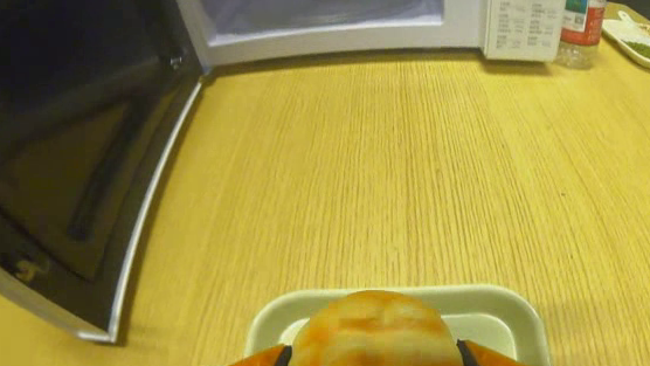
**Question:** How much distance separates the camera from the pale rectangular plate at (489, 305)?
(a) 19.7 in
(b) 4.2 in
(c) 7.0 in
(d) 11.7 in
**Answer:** (c) 7.0 in

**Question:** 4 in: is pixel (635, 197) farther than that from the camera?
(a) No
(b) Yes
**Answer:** (b) Yes

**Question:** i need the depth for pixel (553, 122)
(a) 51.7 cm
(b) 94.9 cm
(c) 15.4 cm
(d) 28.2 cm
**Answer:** (d) 28.2 cm

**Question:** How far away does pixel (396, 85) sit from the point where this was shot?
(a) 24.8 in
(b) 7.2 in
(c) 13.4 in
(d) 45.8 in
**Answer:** (c) 13.4 in

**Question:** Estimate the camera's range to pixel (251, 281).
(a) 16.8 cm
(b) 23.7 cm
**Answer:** (b) 23.7 cm

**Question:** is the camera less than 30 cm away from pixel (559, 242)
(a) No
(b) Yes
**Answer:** (b) Yes

